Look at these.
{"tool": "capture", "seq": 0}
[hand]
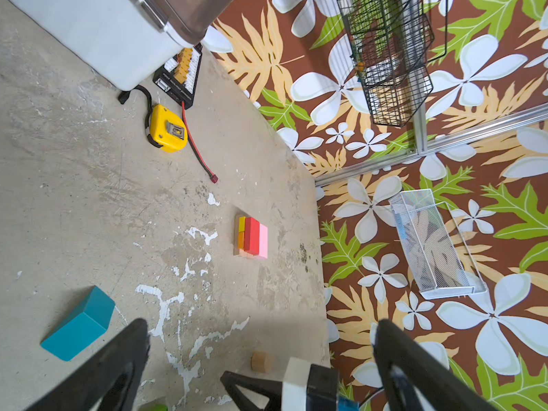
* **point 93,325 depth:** 8.1 inches
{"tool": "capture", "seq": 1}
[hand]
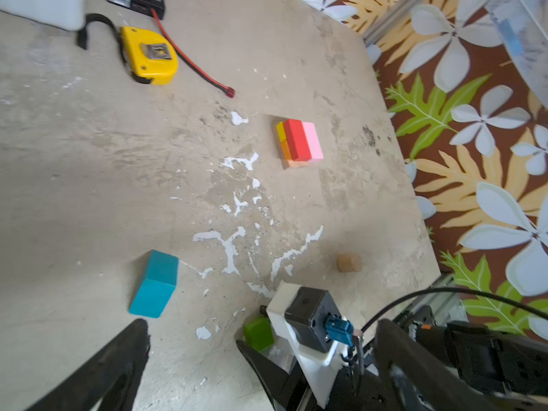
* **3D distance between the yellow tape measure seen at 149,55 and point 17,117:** 5.5 inches
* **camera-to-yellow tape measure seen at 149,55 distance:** 10.3 inches
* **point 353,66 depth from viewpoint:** 25.3 inches
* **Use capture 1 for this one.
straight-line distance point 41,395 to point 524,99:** 35.9 inches
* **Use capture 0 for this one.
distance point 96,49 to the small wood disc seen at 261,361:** 19.1 inches
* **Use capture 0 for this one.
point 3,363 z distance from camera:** 6.8 inches
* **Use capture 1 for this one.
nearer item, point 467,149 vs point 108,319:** point 108,319
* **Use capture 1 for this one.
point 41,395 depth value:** 6.6 inches
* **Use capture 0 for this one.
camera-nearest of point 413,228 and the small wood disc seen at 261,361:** the small wood disc seen at 261,361
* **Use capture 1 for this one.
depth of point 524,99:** 21.7 inches
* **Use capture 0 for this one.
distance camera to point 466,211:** 28.9 inches
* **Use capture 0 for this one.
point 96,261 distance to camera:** 9.5 inches
